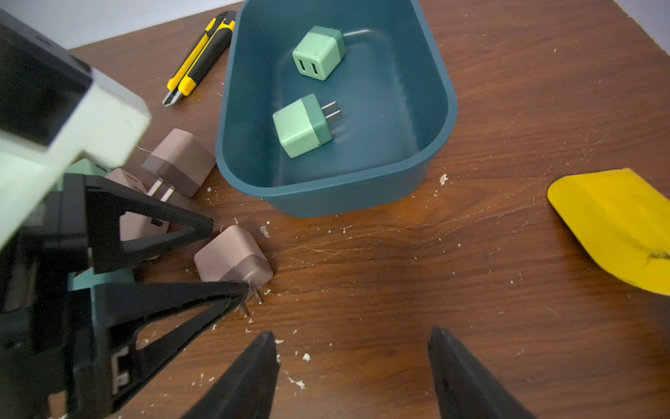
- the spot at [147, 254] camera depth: 181 millimetres
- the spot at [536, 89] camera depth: 241 millimetres
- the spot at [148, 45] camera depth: 396 millimetres
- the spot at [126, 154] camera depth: 110 millimetres
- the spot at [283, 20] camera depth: 269 millimetres
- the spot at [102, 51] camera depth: 413 millimetres
